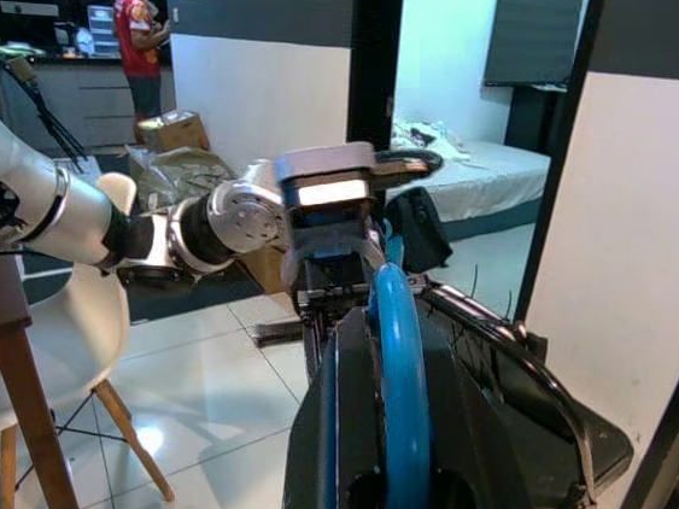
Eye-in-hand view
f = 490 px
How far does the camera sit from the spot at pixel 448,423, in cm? 7.1 cm
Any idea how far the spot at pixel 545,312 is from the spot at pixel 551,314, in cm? 1.5 cm
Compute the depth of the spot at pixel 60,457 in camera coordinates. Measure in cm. 75.9 cm
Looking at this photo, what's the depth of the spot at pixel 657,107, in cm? 82.2 cm
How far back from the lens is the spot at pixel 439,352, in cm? 8.3 cm
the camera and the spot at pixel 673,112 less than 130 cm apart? yep
